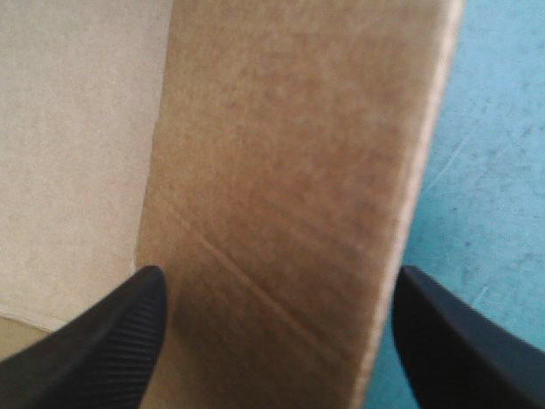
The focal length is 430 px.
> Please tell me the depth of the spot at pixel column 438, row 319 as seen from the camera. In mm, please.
It's roughly 95 millimeters from the lens.
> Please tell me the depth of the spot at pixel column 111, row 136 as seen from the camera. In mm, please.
It's roughly 195 millimeters from the lens.
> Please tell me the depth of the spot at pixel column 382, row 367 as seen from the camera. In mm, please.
It's roughly 187 millimeters from the lens.
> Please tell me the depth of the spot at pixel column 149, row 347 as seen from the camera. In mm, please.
It's roughly 112 millimeters from the lens.
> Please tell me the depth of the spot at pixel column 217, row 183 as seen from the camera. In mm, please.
It's roughly 124 millimeters from the lens.
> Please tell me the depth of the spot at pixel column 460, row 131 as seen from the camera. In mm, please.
It's roughly 165 millimeters from the lens.
